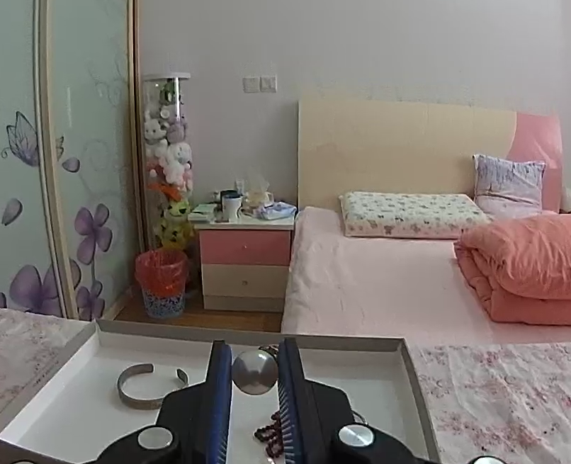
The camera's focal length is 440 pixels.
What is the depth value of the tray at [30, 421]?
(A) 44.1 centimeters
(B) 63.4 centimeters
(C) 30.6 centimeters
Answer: C
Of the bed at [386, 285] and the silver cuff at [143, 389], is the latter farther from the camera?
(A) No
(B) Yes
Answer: A
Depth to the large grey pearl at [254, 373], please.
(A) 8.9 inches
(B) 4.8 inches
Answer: B
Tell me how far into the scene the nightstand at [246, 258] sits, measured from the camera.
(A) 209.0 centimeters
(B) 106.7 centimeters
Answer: A
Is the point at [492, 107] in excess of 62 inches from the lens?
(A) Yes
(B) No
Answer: A
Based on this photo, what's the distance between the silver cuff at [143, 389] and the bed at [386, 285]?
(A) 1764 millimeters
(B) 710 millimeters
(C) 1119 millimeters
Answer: C
